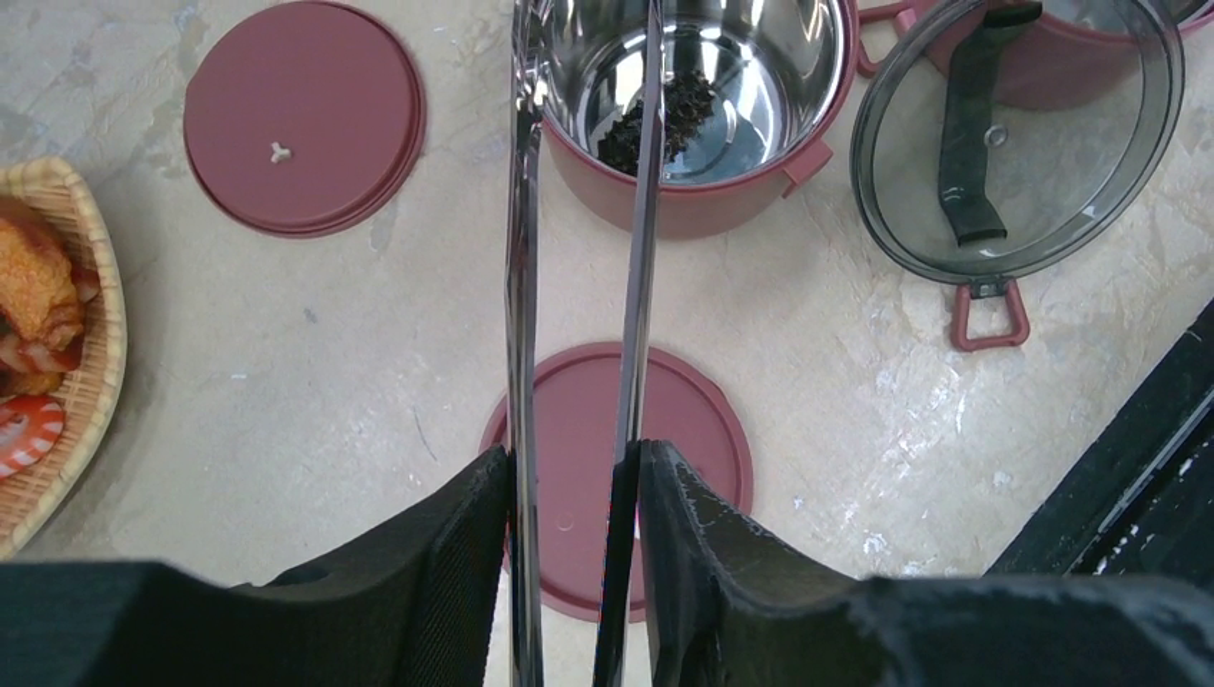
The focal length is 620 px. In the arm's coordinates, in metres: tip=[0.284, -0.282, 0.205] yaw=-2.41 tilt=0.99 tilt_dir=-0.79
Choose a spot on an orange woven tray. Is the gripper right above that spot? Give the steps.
Orange woven tray: pixel (43, 182)
Where the gripper would land: (626, 444)
Gap right in the picture ≈ -0.312 m
Gap up in the picture ≈ 0.136 m
Picture right, in the arm's axes = (cos(yaw), sin(yaw)) = (cos(-2.41), sin(-2.41)) = (-0.744, -0.668)
Picture up, in the arm's axes = (-sin(yaw), cos(yaw)) = (0.668, -0.744)
Move = gap right * picture right + gap up * picture up = -0.312 * (-0.744, -0.668) + 0.136 * (0.668, -0.744) = (0.323, 0.107) m
Goal = tip + move = (0.284, -0.282) + (0.323, 0.107) = (0.607, -0.175) m
Distance to move = sqrt(0.323^2 + 0.107^2) = 0.340 m
Lined up (within 0.02 m)? 0.340 >= 0.02, so no
